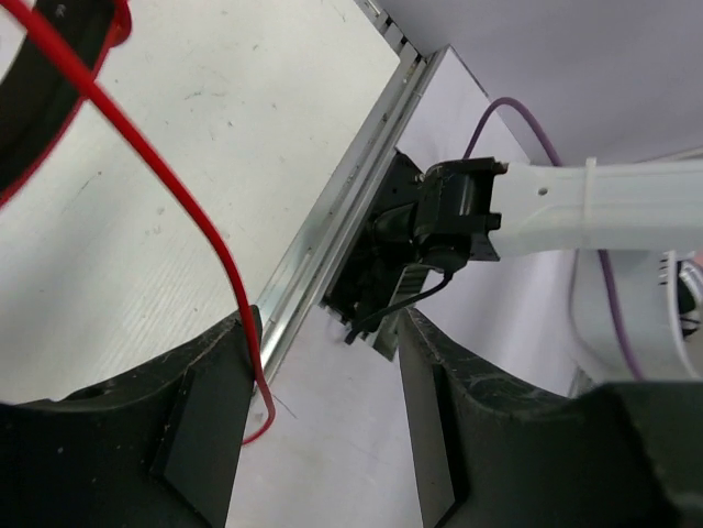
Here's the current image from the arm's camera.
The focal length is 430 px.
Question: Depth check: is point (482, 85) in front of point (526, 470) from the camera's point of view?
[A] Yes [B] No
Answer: B

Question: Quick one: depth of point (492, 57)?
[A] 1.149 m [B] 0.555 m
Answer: B

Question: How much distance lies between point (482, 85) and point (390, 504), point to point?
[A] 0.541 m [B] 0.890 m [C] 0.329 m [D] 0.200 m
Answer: A

